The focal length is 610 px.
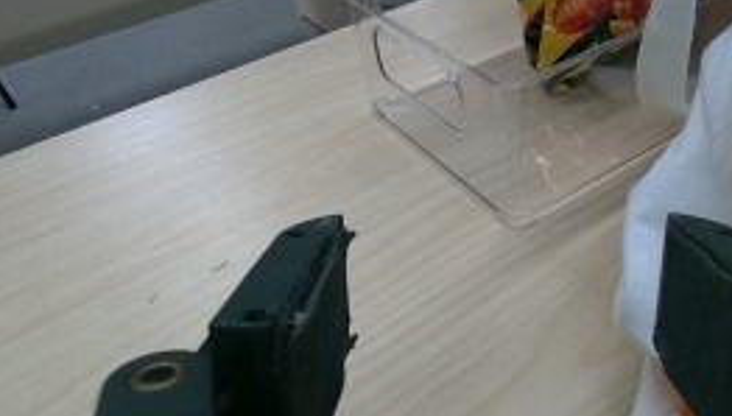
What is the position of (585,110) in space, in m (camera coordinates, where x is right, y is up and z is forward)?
(0.131, 0.059, 0.349)

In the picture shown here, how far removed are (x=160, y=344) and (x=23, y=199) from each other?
0.167 metres

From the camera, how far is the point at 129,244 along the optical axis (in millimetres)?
331

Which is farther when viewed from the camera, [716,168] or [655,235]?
[655,235]

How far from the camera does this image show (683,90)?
0.223 meters

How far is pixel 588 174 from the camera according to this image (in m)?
0.305

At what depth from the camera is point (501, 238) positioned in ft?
0.924

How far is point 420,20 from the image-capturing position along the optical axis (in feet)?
1.586

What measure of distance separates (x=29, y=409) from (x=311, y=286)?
228mm

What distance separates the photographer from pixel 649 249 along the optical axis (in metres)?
0.169

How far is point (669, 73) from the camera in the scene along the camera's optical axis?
0.222 m

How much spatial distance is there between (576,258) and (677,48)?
99 millimetres

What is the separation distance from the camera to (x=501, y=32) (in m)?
0.446

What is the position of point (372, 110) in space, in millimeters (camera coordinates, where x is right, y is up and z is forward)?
(6, 62, 391)

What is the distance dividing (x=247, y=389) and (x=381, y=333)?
0.183 metres

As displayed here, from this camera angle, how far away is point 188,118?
424 mm

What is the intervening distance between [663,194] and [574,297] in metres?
0.084

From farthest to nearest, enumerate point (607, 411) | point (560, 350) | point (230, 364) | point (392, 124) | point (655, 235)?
1. point (392, 124)
2. point (560, 350)
3. point (607, 411)
4. point (655, 235)
5. point (230, 364)

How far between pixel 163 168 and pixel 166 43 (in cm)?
186.7

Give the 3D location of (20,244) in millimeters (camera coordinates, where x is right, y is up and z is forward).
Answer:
(-180, -19, 349)

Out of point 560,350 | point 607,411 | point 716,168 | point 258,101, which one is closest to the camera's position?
point 716,168

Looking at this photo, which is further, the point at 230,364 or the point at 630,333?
the point at 630,333

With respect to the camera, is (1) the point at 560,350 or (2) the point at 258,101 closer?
(1) the point at 560,350
